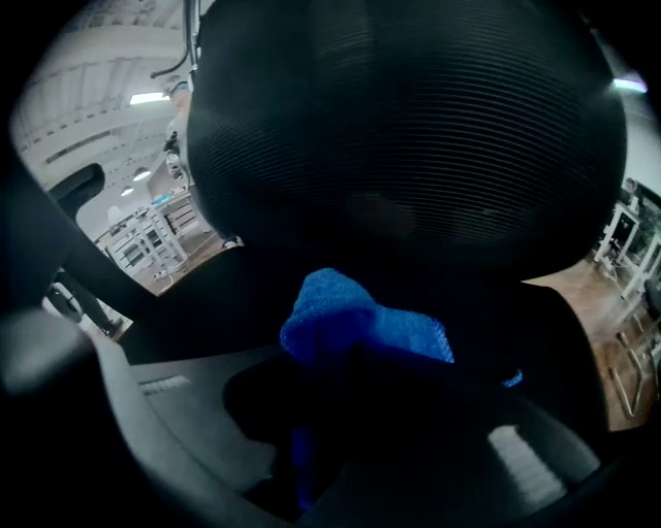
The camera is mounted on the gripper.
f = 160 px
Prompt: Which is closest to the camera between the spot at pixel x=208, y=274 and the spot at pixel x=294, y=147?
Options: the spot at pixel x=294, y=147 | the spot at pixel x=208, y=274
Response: the spot at pixel x=294, y=147

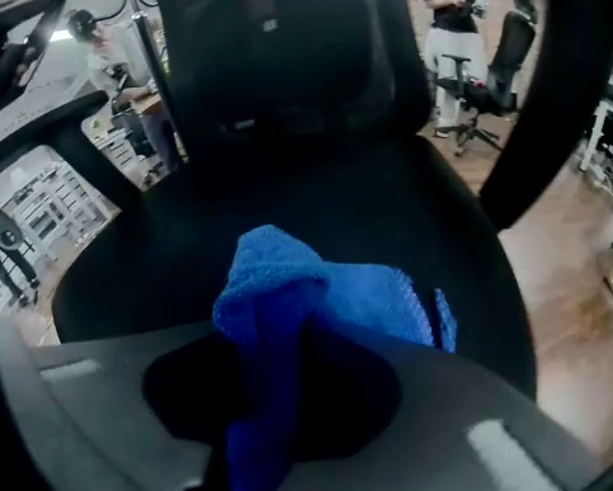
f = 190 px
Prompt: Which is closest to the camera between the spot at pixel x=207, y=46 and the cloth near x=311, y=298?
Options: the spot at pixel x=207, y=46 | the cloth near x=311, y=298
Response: the cloth near x=311, y=298

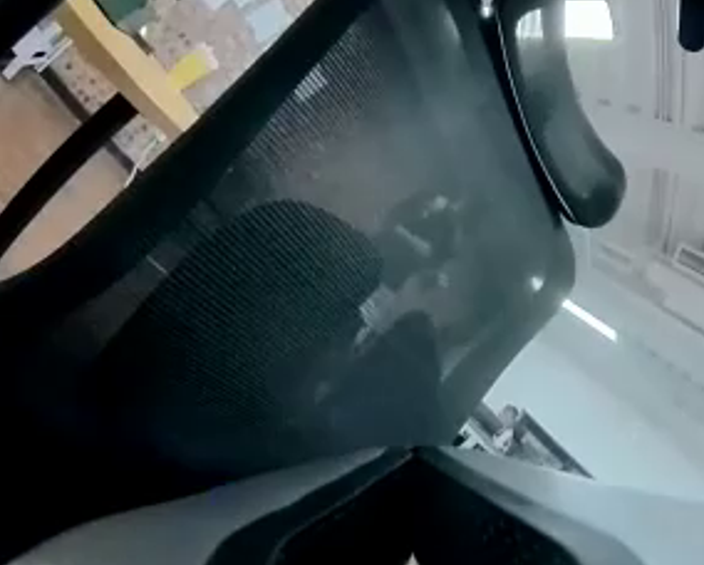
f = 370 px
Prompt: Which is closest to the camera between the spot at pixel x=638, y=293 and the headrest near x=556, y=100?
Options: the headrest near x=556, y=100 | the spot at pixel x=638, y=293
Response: the headrest near x=556, y=100

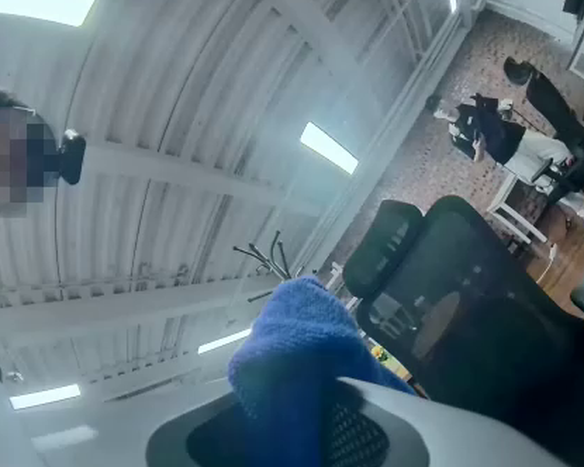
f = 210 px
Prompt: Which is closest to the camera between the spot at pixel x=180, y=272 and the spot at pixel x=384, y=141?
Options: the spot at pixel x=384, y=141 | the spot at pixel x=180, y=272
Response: the spot at pixel x=180, y=272

